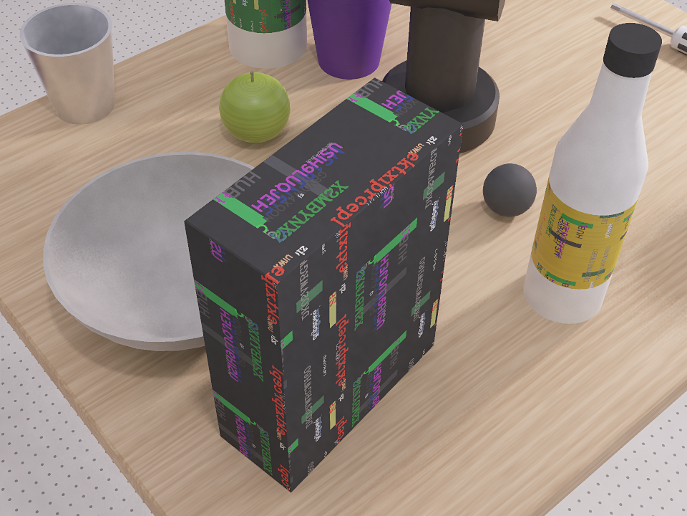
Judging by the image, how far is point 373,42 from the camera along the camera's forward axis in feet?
2.834

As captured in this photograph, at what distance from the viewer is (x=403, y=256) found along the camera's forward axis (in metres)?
0.561

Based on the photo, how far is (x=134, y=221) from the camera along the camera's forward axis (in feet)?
2.438

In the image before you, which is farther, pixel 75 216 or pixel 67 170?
pixel 67 170

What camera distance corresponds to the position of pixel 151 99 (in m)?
0.870

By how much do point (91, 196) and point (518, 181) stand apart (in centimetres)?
32.8

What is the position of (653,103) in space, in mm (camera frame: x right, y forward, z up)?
(283, 872, 141)

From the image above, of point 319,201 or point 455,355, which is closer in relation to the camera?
point 319,201

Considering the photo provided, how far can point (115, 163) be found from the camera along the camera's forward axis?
813 mm

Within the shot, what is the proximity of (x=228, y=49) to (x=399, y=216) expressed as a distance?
0.456 m

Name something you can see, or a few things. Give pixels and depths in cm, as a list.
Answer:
- cup (75, 74): 79.6 cm
- bowl (136, 249): 73.9 cm

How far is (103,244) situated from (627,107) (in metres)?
0.394

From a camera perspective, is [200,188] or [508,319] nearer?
[508,319]

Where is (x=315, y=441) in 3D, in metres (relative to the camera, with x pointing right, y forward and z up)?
(-0.018, 0.598, -0.115)

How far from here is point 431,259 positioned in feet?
1.961

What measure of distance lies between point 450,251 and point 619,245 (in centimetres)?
14.3

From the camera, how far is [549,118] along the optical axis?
857 millimetres

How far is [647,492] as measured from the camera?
59.76 inches
